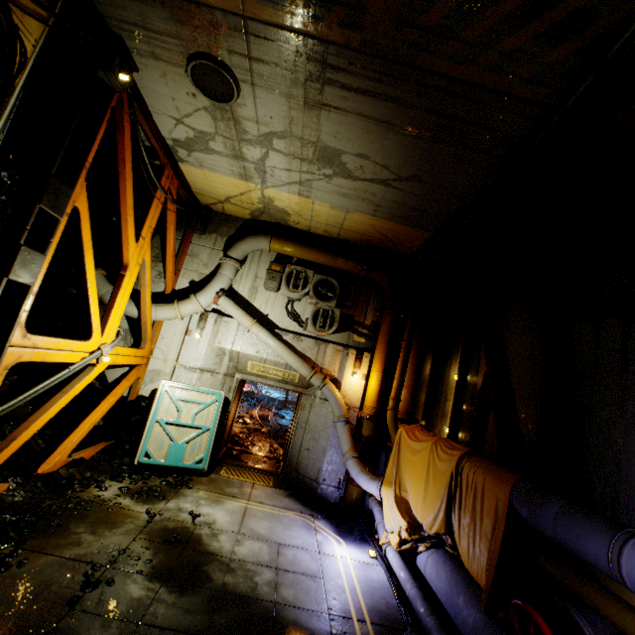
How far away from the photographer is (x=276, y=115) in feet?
17.9

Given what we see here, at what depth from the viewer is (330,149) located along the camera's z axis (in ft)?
19.4

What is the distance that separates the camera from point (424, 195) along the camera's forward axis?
21.6 feet

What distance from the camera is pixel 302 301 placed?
9.57 m

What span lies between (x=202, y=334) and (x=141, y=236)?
2968 millimetres

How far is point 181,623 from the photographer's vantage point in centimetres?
362

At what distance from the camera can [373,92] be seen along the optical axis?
15.0 ft

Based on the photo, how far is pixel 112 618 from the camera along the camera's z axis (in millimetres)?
3469

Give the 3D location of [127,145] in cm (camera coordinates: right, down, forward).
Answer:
(-342, -310, 572)

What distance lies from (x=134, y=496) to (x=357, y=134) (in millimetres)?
7798

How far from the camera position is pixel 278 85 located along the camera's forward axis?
4.86 m

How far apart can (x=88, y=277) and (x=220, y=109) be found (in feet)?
12.4

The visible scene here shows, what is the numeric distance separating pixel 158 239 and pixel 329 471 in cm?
827

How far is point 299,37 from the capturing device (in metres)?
4.07

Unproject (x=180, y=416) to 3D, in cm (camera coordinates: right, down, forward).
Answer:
(-341, 245, 788)

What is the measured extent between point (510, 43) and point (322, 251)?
6060mm

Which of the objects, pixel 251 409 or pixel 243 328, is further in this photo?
pixel 251 409

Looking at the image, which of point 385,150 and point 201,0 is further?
point 385,150

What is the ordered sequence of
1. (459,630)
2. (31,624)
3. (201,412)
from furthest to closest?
(201,412), (459,630), (31,624)

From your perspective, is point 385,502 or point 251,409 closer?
point 385,502

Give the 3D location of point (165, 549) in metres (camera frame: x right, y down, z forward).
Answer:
(-2.31, 3.52, 4.82)

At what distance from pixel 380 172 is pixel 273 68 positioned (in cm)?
257

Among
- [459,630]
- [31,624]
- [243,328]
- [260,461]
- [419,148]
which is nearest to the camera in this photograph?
[31,624]
